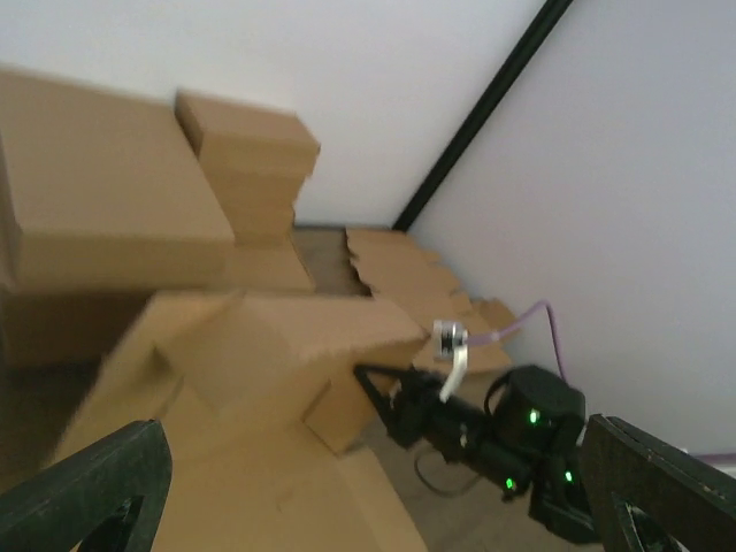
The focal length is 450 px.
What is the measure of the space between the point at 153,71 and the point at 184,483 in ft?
1.59

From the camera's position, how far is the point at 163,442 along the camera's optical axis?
0.10 m

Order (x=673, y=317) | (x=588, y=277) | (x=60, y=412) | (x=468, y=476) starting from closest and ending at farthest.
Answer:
(x=60, y=412)
(x=468, y=476)
(x=673, y=317)
(x=588, y=277)

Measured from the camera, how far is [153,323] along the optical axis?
22.7 cm

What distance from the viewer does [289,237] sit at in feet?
2.44

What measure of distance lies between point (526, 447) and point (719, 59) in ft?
2.17

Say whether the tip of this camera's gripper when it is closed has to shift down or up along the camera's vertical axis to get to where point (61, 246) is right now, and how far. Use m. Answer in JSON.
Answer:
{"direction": "up", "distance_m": 0.062}

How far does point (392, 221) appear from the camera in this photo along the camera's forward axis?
42.77 inches

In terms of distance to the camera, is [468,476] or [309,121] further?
[309,121]

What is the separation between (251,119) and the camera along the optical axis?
0.63m

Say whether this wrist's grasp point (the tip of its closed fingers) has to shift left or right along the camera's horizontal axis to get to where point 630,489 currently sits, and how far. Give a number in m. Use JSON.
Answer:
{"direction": "right", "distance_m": 0.044}

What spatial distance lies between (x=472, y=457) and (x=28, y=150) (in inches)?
19.86

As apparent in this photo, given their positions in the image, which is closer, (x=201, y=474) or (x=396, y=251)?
(x=201, y=474)

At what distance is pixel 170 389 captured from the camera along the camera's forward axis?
0.27m

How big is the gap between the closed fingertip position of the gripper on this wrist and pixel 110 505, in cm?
4.9

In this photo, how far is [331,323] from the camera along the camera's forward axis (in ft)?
1.10

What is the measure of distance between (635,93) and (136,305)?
31.86 inches

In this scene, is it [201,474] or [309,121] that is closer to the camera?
[201,474]

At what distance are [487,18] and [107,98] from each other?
61.9 cm

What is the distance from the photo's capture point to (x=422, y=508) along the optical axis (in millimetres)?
568

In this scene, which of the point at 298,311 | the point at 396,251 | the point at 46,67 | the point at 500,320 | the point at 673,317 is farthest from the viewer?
the point at 396,251

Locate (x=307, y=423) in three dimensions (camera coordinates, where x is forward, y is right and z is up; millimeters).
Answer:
(530, -77, -169)

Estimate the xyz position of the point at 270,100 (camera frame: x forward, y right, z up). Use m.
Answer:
(0.678, -0.154, 0.271)

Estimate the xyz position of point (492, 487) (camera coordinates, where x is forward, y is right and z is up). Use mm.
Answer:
(652, 175, -301)

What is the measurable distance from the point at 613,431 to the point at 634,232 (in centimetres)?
78.6

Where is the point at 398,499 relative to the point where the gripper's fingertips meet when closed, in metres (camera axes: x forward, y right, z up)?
(0.446, 0.031, -0.230)

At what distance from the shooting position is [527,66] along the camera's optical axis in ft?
2.86
